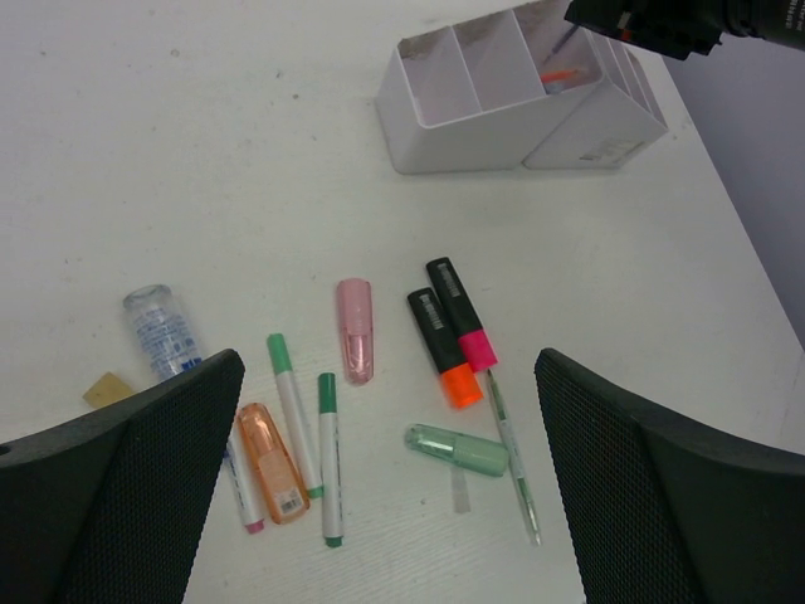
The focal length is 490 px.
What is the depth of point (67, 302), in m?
0.339
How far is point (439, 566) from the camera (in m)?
0.363
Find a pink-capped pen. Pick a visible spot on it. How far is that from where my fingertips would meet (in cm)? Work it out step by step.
Where the fingertips would meet: at (383, 387), depth ≈ 14.8 cm
Pink-capped pen: at (354, 292), depth ≈ 39.8 cm
Ahead = object depth - fingertip depth = 39.8 - 14.8 = 25.0 cm
Right of the fingertips ≈ -3.7 cm
Down from the fingertips ≈ -3.5 cm
Straight-line distance = √(ahead² + right² + down²) = √(25.0² + (-3.7)² + (-3.5)²) = 25.5 cm
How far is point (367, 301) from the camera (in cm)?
40.1
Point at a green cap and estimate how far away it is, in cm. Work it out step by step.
Pixel: (278, 351)
Opposite edges: (273, 333), (283, 371)
Size in the image = √((283 - 273)² + (371 - 333)²) = 39 px
True size ≈ 3.0 cm
Distance = focal length × true size / size in the image = 490 × 3.0 / 39 = 37.7 cm
